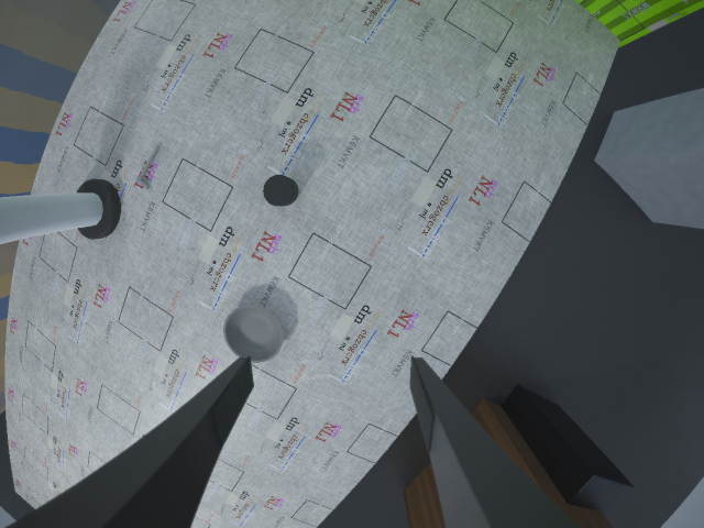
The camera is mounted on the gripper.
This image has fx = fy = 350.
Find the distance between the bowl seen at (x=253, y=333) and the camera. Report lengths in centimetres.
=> Roughly 46 cm from the viewpoint.
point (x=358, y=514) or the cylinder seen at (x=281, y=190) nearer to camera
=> Going with the cylinder seen at (x=281, y=190).
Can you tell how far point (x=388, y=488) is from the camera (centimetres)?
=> 158 cm from the camera.
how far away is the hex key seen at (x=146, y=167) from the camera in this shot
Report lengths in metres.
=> Depth: 0.42 m.
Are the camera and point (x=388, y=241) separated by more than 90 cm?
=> no
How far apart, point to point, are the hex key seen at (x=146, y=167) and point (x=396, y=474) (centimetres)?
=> About 173 cm apart.
